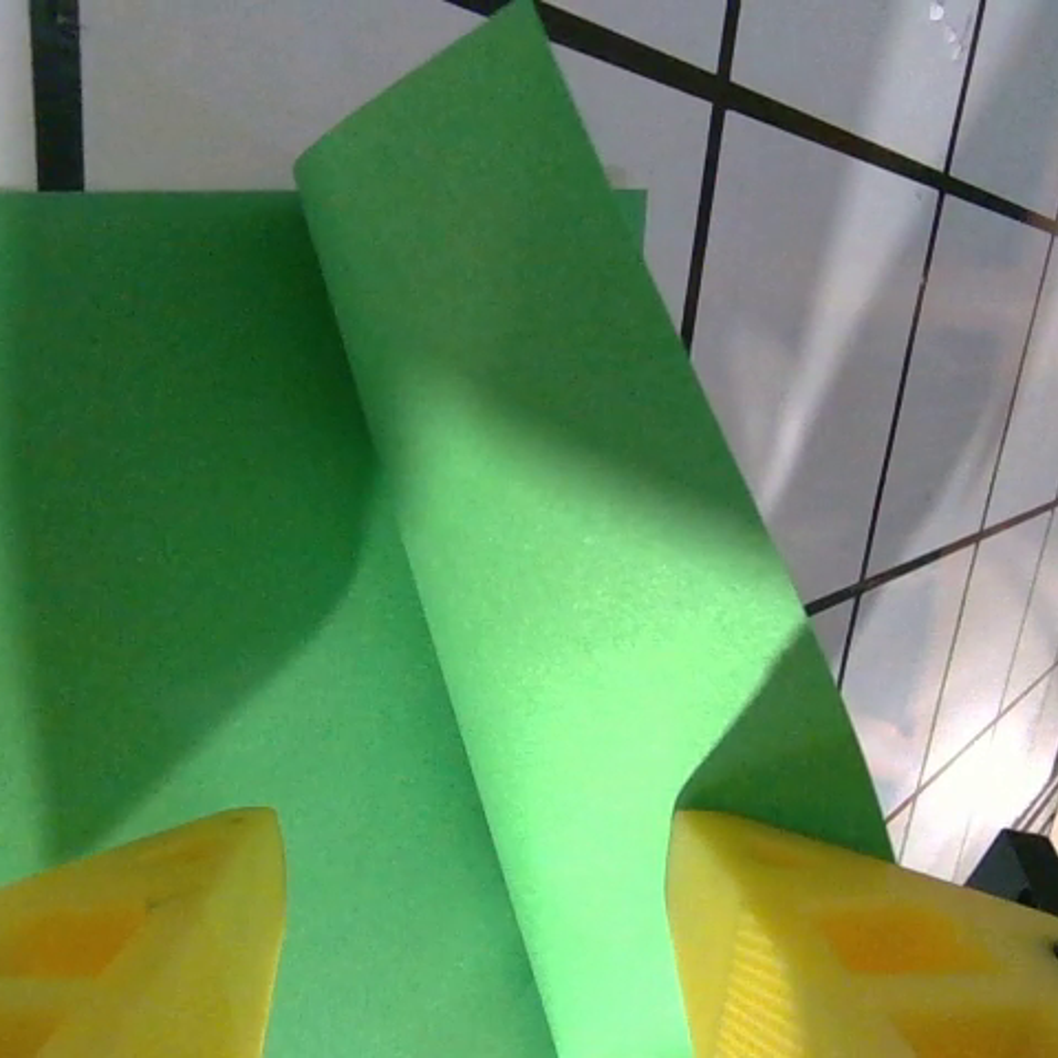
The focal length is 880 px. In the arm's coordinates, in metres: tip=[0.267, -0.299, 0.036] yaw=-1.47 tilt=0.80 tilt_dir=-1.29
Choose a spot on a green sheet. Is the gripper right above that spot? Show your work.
Green sheet: pixel (470, 629)
Going straight down, the gripper lands at: (338, 764)
Gap right in the image ≈ 0.000 m
Gap up in the image ≈ 0.027 m
Image right, in the arm's axes = (cos(yaw), sin(yaw)) = (cos(-1.47), sin(-1.47)) = (0.101, -0.995)
Image up, in the arm's axes = (-sin(yaw), cos(yaw)) = (0.995, 0.101)
Move = gap right × image right + gap up × image up = 0.000 × (0.101, -0.995) + 0.027 × (0.995, 0.101) = (0.027, 0.003) m
Goal = tip + move = (0.267, -0.299) + (0.027, 0.003) = (0.294, -0.296) m
Distance to move = √(0.027² + 0.003²) = 0.027 m
Lined up (within 0.02 m)? 0.027 ≥ 0.02, so no
